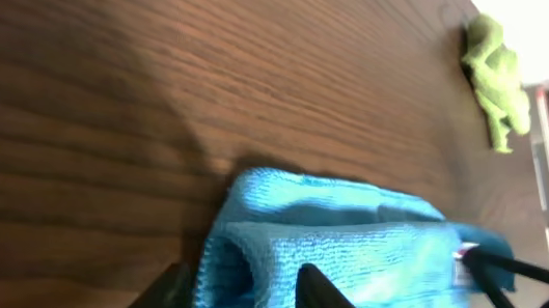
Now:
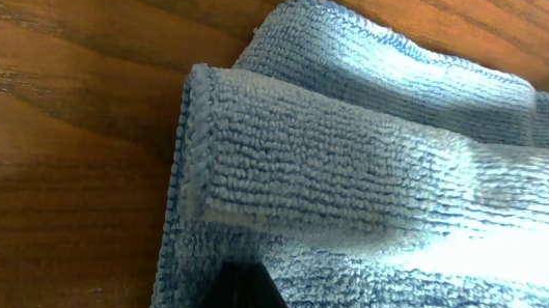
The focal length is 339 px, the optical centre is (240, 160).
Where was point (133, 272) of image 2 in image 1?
out of view
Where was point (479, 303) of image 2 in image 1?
out of view
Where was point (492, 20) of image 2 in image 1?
[351, 155]
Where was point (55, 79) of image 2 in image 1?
[96, 260]
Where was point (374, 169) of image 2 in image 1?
hidden
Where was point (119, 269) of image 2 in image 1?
out of view
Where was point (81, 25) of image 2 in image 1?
[111, 219]
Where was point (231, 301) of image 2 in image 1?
on the gripper
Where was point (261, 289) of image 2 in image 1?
on the gripper
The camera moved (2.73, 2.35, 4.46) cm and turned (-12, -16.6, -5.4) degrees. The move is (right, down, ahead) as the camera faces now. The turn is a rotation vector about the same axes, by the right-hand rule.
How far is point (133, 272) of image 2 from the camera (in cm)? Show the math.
Same point in image 1: out of view, so can't triangulate
Depth: about 8.7 cm
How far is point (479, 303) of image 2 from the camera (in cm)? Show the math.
Same point in image 1: out of view, so can't triangulate
Depth: about 12.7 cm
